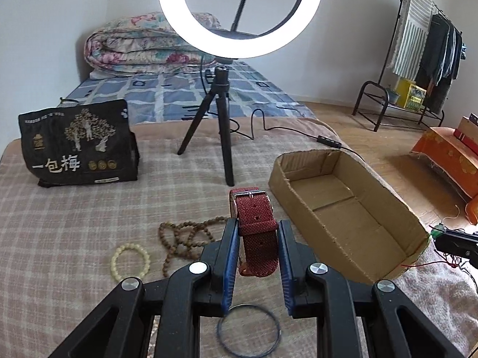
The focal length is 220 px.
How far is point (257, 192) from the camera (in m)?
0.129
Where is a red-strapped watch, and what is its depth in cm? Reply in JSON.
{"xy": [256, 226], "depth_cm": 11.1}
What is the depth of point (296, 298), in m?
0.068
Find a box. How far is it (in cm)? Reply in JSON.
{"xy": [404, 219], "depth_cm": 31.5}
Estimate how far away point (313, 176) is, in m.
0.442
